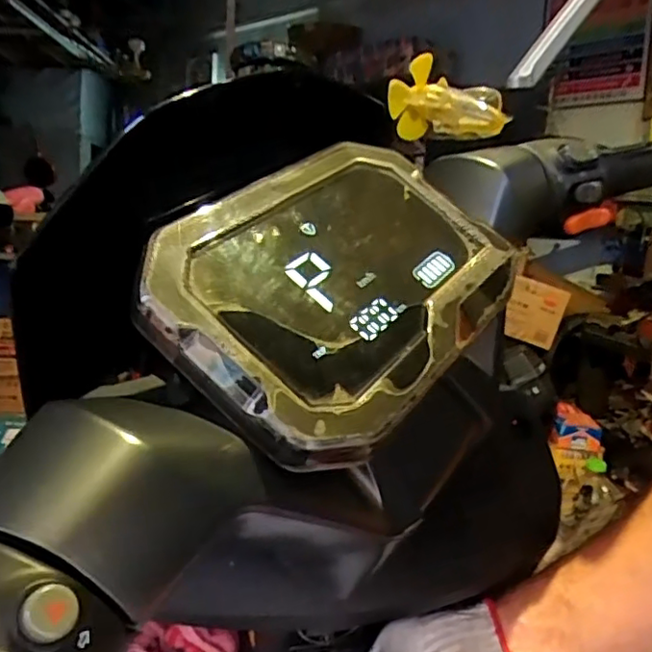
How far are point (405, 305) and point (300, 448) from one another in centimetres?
8.7

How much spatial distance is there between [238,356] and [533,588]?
268mm

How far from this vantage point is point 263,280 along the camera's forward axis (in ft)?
0.766

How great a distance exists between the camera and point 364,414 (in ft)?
0.691

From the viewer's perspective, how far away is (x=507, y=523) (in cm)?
37.5

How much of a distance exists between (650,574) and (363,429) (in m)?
0.234

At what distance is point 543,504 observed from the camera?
39.8 centimetres

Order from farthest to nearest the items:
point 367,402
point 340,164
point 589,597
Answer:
point 589,597, point 340,164, point 367,402

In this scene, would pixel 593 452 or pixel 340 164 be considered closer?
pixel 340 164

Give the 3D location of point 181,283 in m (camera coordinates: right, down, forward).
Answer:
(-0.051, -0.015, 0.217)

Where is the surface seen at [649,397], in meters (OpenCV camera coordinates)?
(1.350, 0.299, 2.542)

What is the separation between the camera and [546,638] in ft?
1.124

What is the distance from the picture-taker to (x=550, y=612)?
1.144 feet

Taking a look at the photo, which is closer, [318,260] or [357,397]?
[357,397]

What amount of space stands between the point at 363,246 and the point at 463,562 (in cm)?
20.3

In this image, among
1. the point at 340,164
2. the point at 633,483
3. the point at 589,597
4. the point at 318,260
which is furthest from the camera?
the point at 633,483

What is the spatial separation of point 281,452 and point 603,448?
2708mm

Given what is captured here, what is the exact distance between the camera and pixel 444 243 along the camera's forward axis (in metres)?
0.290

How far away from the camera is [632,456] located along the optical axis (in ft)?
8.412

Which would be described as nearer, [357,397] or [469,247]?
[357,397]

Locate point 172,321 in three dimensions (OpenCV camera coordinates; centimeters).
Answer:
(-5.2, -0.1, 20.6)

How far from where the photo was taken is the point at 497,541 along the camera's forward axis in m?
0.368

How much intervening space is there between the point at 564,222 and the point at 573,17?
13.4cm
